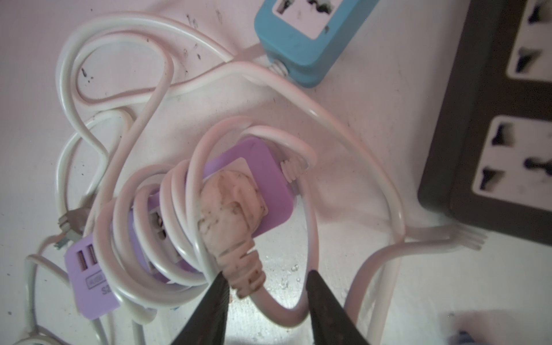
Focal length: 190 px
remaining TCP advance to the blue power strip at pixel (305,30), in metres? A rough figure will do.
0.07m.
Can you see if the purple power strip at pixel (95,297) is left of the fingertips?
Yes.
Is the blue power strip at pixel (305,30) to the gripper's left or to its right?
Right.
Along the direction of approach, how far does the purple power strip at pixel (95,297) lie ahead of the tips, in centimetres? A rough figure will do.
2cm.
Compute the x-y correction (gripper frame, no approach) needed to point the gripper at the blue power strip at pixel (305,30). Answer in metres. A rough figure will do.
0.02m right, 0.11m up.
